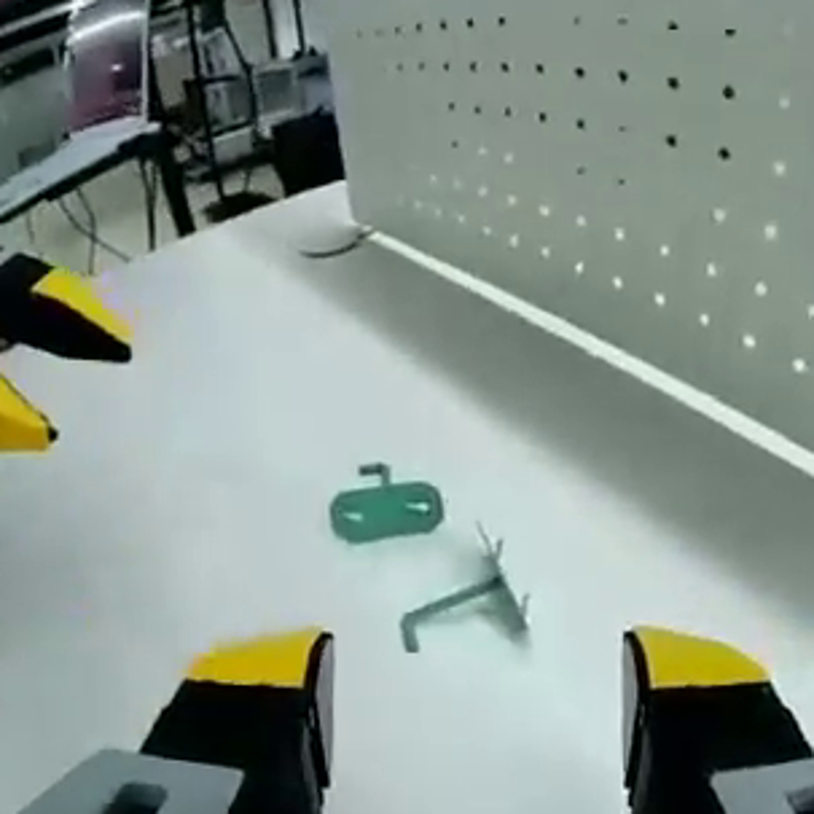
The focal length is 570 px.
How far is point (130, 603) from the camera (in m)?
0.19
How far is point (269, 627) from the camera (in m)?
0.18
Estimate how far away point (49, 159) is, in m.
0.68
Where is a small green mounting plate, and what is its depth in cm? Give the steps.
Location: (380, 511)
Edge pixels: (331, 502), (441, 502)
Size in the image = 441 - 331 = 110 px
Physical size ~ 4.3 cm
Depth = focal length * physical size / size in the image = 570 * 4.3 / 110 = 22.3 cm
